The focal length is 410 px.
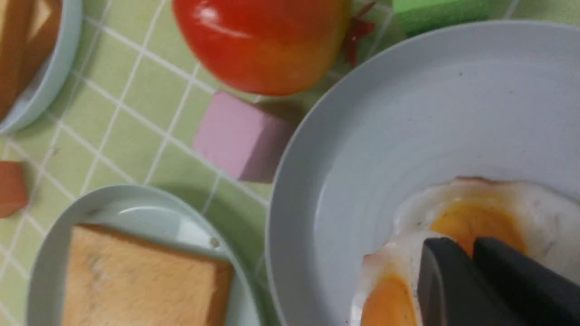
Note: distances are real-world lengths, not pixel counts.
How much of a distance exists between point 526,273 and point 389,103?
11.9cm

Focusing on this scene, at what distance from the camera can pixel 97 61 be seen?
300 mm

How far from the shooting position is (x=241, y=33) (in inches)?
6.39

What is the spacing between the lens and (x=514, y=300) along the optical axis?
8.6 centimetres

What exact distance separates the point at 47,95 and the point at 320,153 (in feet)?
0.72

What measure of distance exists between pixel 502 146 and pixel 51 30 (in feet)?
1.01

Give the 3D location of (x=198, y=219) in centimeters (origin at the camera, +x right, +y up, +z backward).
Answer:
(-5.8, -2.9, -24.0)

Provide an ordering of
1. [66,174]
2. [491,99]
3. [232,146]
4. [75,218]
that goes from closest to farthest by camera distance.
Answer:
[491,99]
[232,146]
[75,218]
[66,174]

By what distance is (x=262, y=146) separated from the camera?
20.0 centimetres

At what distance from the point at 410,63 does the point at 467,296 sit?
126 mm

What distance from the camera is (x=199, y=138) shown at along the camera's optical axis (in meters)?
0.21

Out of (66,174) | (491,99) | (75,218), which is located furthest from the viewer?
(66,174)

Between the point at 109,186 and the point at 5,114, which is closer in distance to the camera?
the point at 109,186

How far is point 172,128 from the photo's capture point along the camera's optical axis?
26.4 centimetres

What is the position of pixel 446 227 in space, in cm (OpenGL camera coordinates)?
(5.6, -2.2, -15.7)

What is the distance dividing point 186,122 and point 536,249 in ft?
0.66

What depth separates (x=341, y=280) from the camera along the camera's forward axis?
0.20 m

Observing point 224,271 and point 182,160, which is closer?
point 224,271

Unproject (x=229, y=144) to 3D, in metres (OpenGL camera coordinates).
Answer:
(-0.034, 0.013, -0.202)

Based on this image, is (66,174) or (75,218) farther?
(66,174)

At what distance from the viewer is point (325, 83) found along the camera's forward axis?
0.22m

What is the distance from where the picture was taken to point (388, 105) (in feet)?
0.65

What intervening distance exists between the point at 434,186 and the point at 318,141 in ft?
0.19
